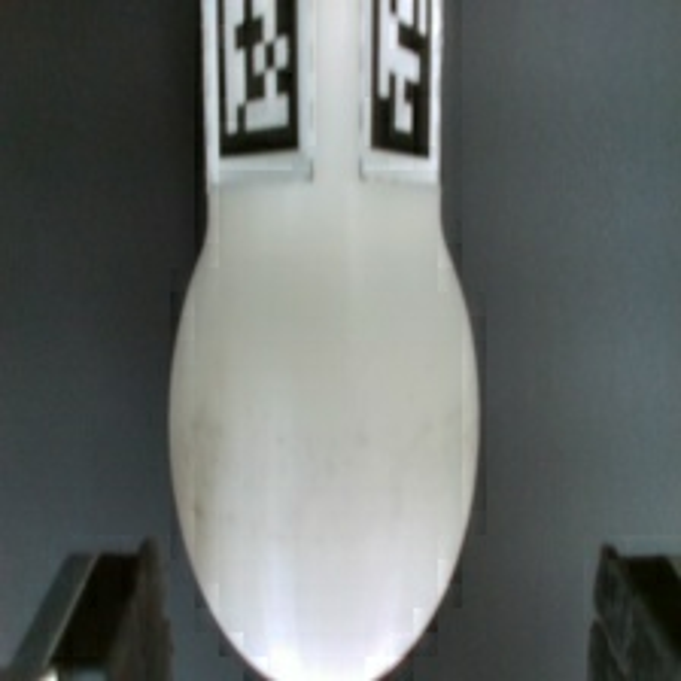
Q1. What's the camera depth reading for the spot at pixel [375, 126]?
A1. 7.6 cm.

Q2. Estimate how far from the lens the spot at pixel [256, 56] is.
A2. 7.9 cm.

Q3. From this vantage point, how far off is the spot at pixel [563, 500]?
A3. 14.0 cm.

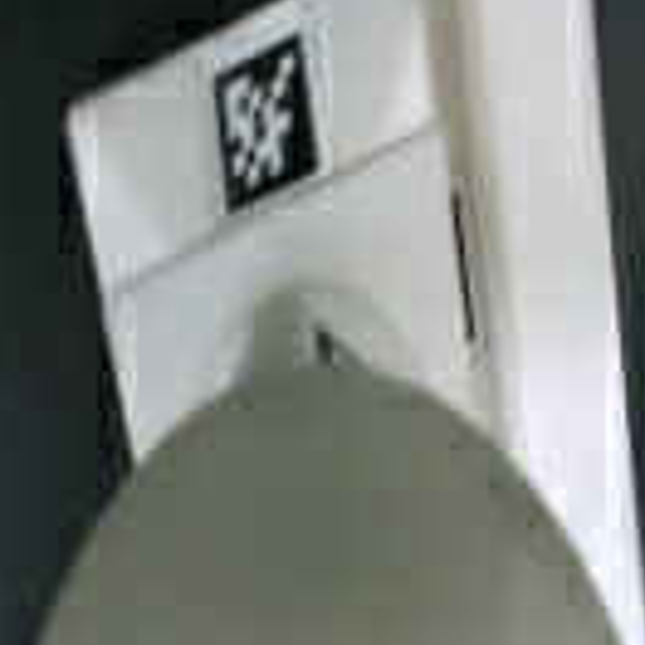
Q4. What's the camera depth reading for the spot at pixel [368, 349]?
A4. 12.5 cm.

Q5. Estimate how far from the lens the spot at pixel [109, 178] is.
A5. 17.1 cm.

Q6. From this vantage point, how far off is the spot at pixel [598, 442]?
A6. 16.8 cm.

